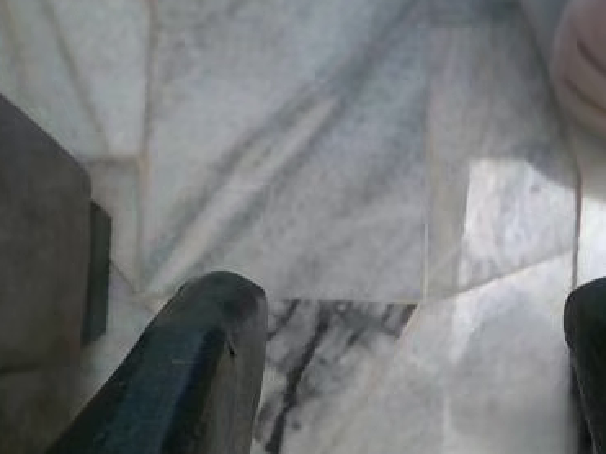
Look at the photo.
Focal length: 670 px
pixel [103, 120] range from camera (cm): 73.0
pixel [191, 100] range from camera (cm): 71.2
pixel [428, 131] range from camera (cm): 65.5
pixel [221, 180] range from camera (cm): 69.4
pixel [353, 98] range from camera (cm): 67.5
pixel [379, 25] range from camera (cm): 67.9
